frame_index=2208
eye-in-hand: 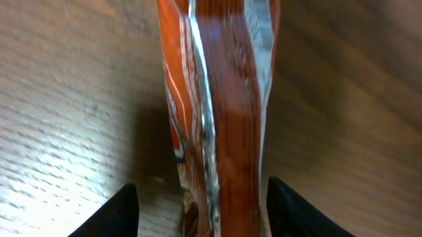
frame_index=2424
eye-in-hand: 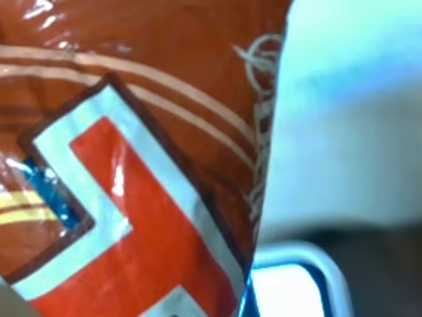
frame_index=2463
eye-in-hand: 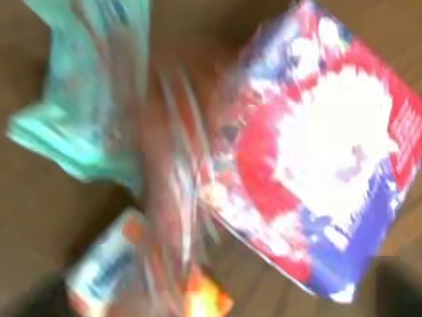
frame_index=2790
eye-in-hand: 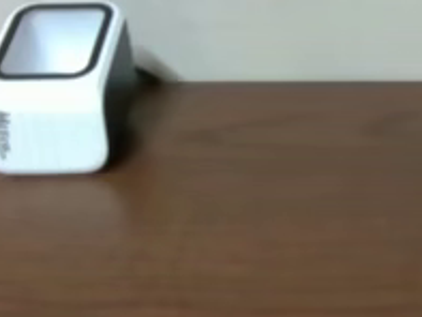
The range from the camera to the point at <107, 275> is 40.9 cm.
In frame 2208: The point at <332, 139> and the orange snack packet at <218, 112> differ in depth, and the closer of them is the orange snack packet at <218, 112>.
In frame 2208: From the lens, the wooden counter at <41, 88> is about 9.4 cm away.
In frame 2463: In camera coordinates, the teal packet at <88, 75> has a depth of 22.4 cm.
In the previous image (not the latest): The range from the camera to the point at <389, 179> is 26.1 cm.
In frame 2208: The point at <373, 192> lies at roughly 13.4 cm from the camera.
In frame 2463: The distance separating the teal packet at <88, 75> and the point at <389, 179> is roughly 17.0 cm.
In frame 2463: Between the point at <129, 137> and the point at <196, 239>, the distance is 5.7 cm.
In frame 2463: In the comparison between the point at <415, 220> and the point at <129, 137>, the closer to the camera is the point at <129, 137>.
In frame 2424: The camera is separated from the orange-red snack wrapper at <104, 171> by 5.9 cm.
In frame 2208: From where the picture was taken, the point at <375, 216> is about 13.6 cm away.
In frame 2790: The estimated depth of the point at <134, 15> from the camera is 62.0 cm.
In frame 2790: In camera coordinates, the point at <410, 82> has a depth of 59.2 cm.
